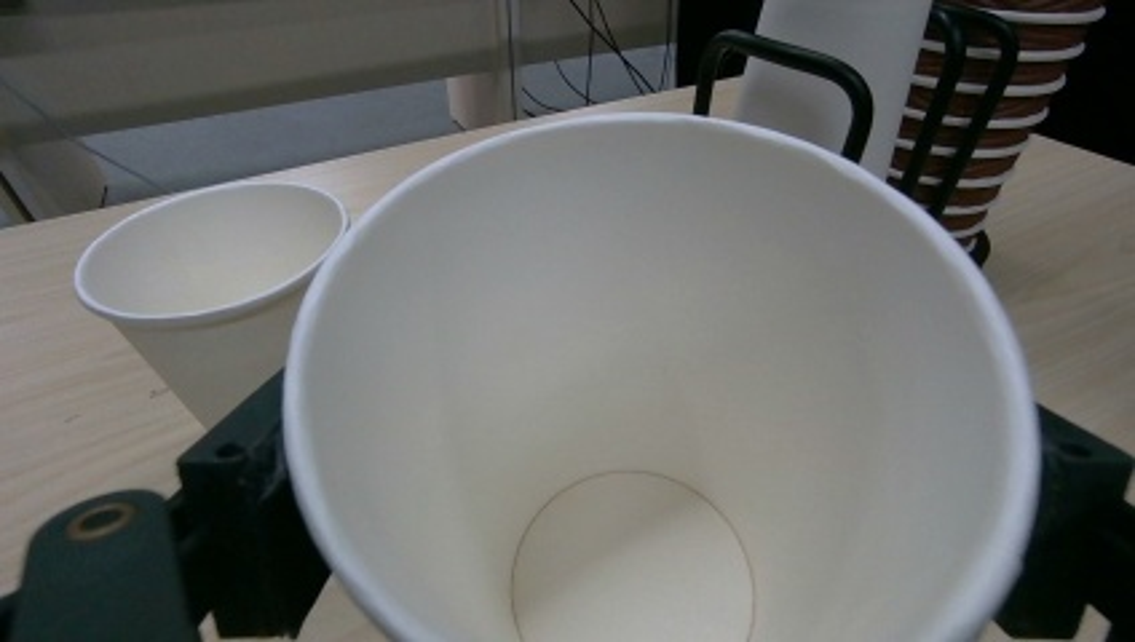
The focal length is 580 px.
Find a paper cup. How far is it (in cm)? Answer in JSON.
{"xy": [194, 274], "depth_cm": 20.0}
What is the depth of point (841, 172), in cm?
8.0
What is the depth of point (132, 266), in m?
0.182
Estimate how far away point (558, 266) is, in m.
0.106
